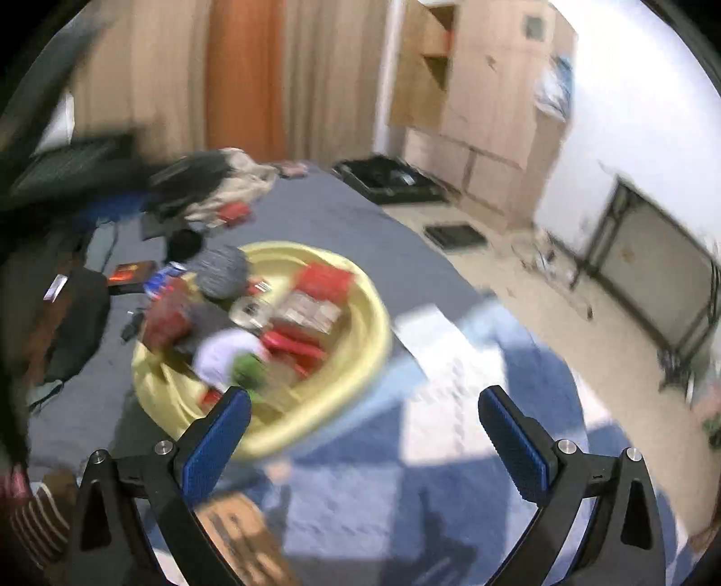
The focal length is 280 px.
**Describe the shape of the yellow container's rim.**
The rim is rounded, curving around in an oval.

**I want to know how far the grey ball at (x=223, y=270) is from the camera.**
26.3 cm

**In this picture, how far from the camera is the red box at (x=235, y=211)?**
42.6 cm

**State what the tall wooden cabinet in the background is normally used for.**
It is normally used for storing things such as clothes or household items.

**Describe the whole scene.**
A gripper is held over a surface covered in grey and blue-and-white checked fabric, where a yellow basin holds a jumble of small, colourful items. More odds and ends lie beside the basin. Behind it are curtains, a light wooden cabinet, a pale floor and a dark-framed table against a white wall.

